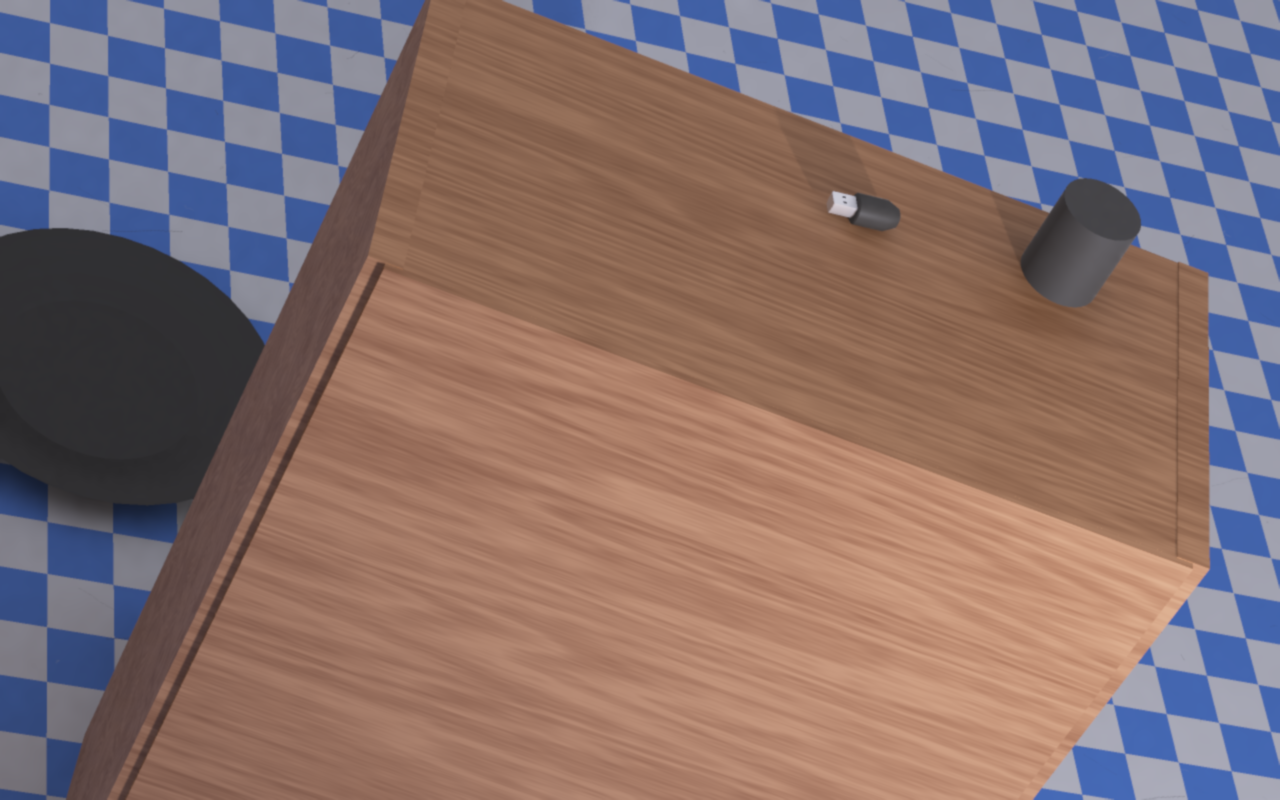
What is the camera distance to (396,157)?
162.5 centimetres

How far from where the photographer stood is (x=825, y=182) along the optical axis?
1.729m

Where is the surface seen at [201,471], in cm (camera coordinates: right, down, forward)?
(-26.8, 4.4, 227.0)

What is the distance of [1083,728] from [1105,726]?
0.725 m

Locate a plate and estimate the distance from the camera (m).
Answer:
[115,366], 2.315 m

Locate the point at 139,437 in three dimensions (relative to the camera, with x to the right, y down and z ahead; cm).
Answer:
(-30.8, 2.3, 228.3)

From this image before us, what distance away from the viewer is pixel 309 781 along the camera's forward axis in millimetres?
1811

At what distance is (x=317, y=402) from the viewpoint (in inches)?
64.54

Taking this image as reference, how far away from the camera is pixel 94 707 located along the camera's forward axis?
2.136m

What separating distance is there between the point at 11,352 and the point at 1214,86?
1.122 meters

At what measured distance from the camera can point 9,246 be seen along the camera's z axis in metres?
2.330

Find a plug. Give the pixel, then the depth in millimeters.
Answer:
(865, 210), 1708 millimeters

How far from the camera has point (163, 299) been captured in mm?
2360

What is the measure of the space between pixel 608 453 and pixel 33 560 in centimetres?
65.7

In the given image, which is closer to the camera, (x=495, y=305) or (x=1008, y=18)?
(x=495, y=305)

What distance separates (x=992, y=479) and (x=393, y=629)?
0.295 m

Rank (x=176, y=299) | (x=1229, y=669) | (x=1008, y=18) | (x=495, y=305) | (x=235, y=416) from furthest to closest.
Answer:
(x=1008, y=18)
(x=1229, y=669)
(x=176, y=299)
(x=235, y=416)
(x=495, y=305)

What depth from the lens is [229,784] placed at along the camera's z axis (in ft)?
5.969

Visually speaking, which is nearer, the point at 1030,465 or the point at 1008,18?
the point at 1030,465
